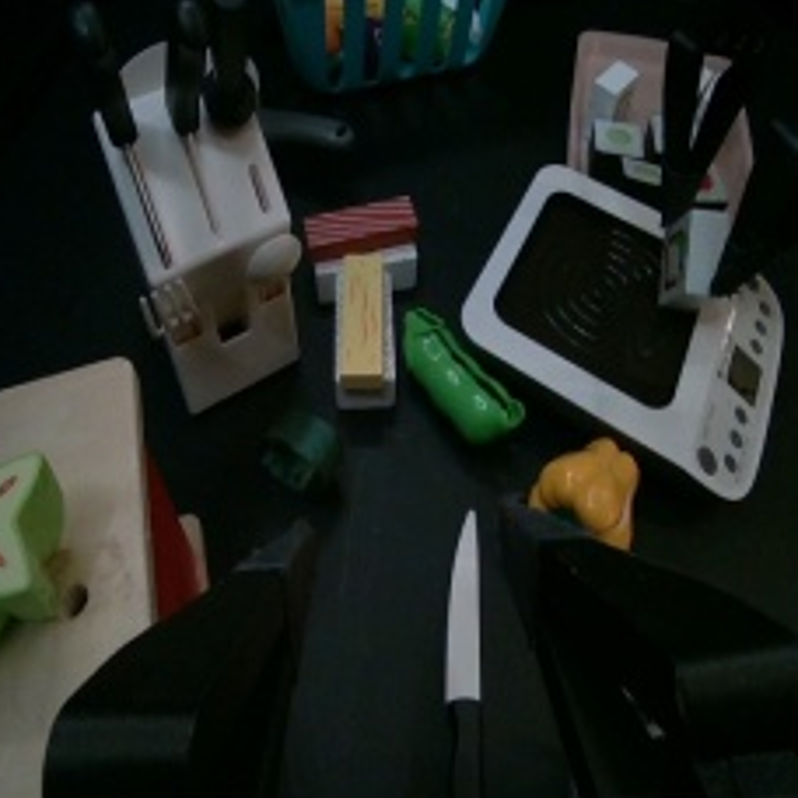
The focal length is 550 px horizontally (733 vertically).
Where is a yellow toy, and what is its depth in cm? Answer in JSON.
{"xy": [600, 484], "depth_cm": 26.6}
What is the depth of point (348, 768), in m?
0.25
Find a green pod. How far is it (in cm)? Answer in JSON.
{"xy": [481, 407], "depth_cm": 30.0}
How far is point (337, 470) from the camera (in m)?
0.31
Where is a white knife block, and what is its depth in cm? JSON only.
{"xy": [222, 306], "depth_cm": 28.0}
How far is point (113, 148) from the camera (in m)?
0.24
